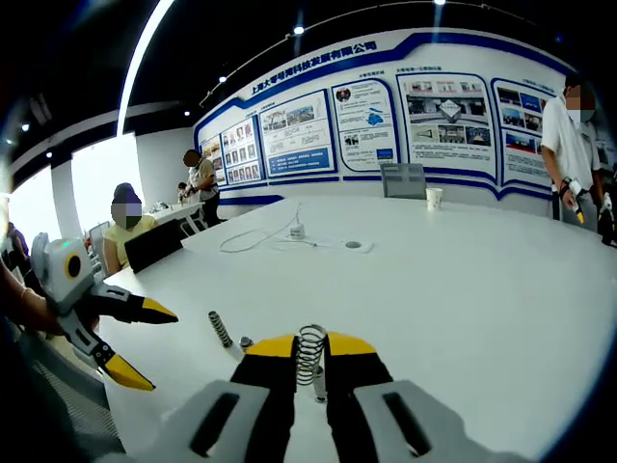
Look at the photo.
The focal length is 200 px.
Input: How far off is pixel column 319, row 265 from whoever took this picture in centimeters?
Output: 42.6 cm
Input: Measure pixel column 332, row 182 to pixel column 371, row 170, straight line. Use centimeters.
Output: 54.3 cm
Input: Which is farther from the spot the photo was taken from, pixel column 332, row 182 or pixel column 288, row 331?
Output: pixel column 332, row 182
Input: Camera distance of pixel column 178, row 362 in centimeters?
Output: 19.8 cm
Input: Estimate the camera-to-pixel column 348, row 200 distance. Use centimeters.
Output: 101.4 cm
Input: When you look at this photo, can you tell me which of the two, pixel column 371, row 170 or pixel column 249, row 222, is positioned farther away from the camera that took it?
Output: pixel column 371, row 170
